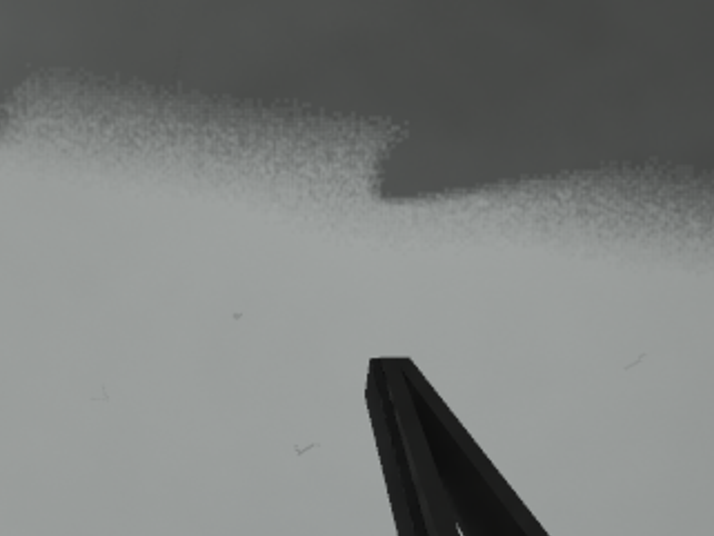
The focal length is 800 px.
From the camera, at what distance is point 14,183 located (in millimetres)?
123

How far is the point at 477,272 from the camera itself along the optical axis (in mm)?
126

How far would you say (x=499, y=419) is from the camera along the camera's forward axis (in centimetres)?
14.1

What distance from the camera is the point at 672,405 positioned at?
0.137 meters

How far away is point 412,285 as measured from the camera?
0.128m

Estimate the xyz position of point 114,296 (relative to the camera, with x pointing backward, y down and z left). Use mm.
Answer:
(-133, 5, 42)

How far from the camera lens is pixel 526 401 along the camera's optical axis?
0.455 ft

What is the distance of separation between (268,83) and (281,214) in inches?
0.83

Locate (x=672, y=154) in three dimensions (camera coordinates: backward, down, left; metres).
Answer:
(-0.114, -0.015, -0.041)

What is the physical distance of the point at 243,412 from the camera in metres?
0.145

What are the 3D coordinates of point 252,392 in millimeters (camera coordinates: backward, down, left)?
(-143, 22, 19)

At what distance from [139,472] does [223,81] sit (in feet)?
0.278

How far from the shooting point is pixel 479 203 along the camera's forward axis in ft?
0.392

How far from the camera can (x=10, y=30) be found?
0.109 m
